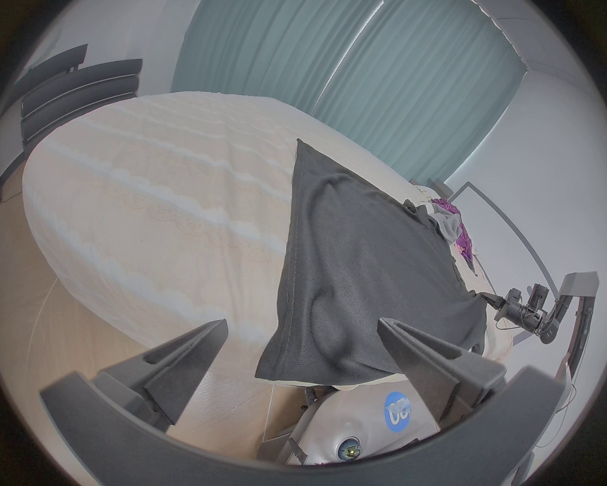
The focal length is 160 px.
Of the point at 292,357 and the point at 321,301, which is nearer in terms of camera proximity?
the point at 292,357

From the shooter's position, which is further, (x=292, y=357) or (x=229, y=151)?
(x=229, y=151)

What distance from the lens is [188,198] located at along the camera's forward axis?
0.13 meters

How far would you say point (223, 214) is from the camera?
0.14m

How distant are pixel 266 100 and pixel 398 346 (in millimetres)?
1076

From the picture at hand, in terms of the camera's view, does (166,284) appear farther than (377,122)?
No

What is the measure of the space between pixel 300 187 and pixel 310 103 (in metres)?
1.61

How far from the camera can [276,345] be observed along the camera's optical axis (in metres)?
0.10

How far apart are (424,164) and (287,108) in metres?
1.60

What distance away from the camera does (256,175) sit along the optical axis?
0.20 metres

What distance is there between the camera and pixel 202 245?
0.364 feet

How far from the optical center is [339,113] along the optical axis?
1.28m

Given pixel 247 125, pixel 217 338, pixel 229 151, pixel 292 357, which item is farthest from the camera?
pixel 247 125

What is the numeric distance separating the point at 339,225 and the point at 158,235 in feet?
0.61

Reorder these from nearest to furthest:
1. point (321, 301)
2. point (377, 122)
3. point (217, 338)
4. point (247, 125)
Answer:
point (217, 338) < point (321, 301) < point (247, 125) < point (377, 122)

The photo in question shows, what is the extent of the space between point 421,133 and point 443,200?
1.16 metres

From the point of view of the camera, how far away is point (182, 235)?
107 mm

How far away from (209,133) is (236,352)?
298 mm

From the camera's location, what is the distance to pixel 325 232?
0.18 metres

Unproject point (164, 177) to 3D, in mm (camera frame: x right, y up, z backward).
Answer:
(-135, 63, -123)

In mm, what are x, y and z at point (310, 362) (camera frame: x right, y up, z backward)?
(5, -87, -103)

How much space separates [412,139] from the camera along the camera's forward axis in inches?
51.51

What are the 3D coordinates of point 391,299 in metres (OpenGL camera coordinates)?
(0.101, -0.065, -0.169)
